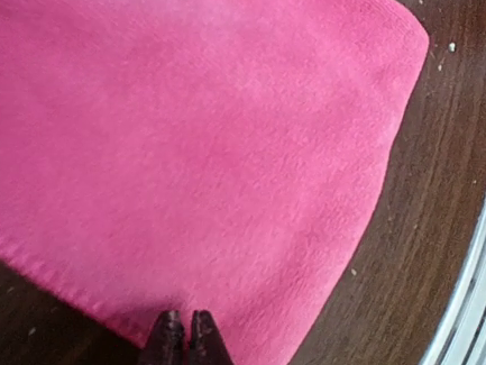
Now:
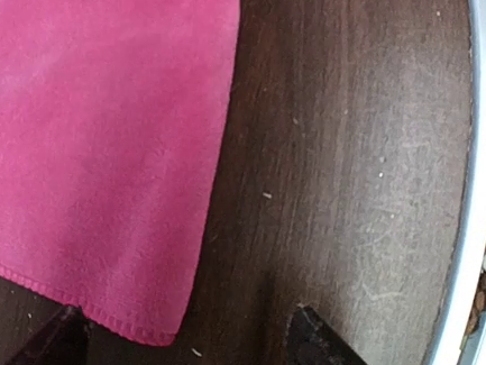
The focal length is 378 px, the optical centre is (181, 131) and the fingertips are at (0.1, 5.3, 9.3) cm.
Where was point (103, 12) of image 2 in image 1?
[303, 9]
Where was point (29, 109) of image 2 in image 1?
[193, 60]
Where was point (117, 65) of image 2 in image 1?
[306, 81]
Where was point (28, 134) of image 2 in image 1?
[167, 89]
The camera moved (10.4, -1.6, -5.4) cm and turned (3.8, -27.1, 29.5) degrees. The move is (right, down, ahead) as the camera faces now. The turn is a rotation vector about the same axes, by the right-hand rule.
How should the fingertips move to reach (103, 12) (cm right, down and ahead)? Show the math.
Match in image 1: (303, 9)
Lens distortion: large, but it has little effect on this depth
Without the rotation = (303, 9) rotated by (-3.8, 27.1, -29.5) degrees = (437, -99)
Disparity in x = 437 - 103 = 334 px
Pixels from centre = 437 - 181 = 256 px
Depth = (focal length * move right - pixels from centre * move ahead) / disparity = (378 * 10.4 - 256 * (-5.4)) / 334 = (3931.2 - (-1382.4)) / 334 = 5313.6 / 334 = 15.9 cm
Right of the camera ≈ -3.4 cm
Down from the camera ≈ -5.2 cm
Offset = (right, down, depth) - fingertips = (-3.4, -5.2, 15.9) - (0.1, 5.3, 9.3) = (-3.5, -10.5, 6.6) cm
Between the fingers? no
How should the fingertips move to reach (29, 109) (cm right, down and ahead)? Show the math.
Match in image 1: (193, 60)
Lens distortion: small
Without the rotation = (193, 60) rotated by (-3.8, 27.1, -29.5) degrees = (343, 34)
Disparity in x = 343 - 29 = 314 px
Pixels from centre = 343 - 181 = 162 px
Depth = (focal length * move right - pixels from centre * move ahead) / disparity = (378 * 10.4 - 162 * (-5.4)) / 314 = (3931.2 - (-874.8)) / 314 = 4806 / 314 = 15.3 cm
Right of the camera ≈ -6.5 cm
Down from the camera ≈ -0.9 cm
Offset = (right, down, depth) - fingertips = (-6.5, -0.9, 15.3) - (0.1, 5.3, 9.3) = (-6.6, -6.2, 6.0) cm
Between the fingers? no
